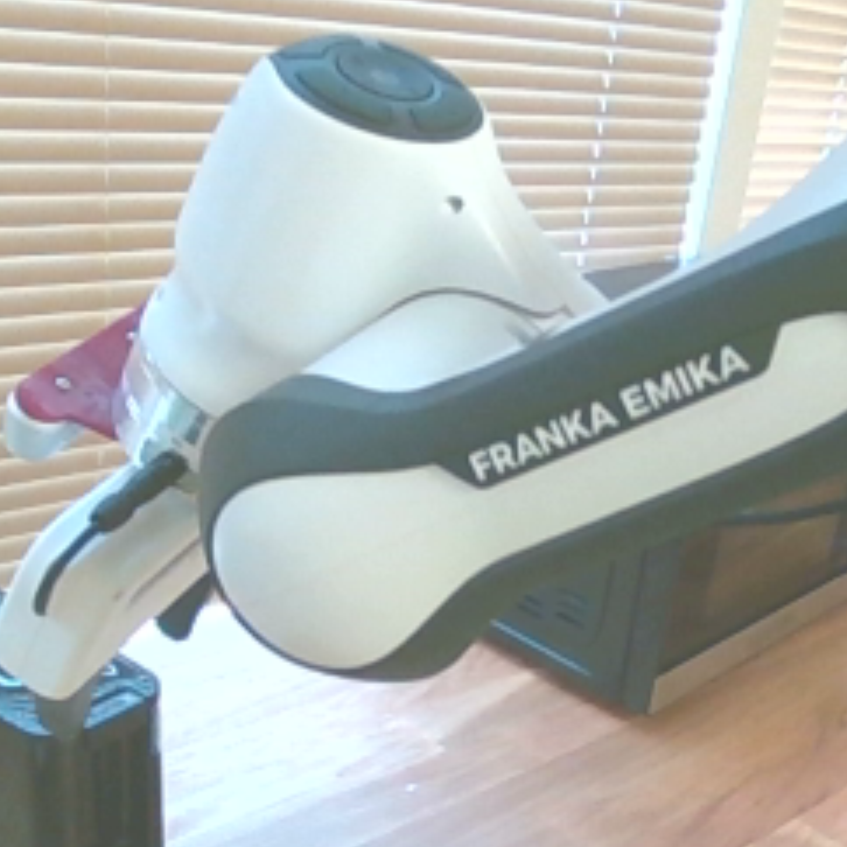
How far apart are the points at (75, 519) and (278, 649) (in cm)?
13.2
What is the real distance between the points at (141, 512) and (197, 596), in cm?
16.7
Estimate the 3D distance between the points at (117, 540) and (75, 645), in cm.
4.2
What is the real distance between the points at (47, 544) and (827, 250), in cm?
31.2
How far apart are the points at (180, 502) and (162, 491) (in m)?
0.008
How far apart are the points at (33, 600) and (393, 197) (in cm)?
20.1
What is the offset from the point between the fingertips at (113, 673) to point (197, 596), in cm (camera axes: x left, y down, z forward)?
-3.8, -3.7, 0.7
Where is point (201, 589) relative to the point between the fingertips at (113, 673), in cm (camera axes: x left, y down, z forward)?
-4.1, -4.0, 0.3
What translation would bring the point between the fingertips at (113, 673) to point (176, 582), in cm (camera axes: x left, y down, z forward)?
-6.0, -4.4, -9.6
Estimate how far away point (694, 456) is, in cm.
35.8
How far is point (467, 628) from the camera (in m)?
0.405
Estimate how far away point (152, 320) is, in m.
0.505
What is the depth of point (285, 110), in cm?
43.3
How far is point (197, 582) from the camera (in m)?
0.677
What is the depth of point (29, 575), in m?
0.504
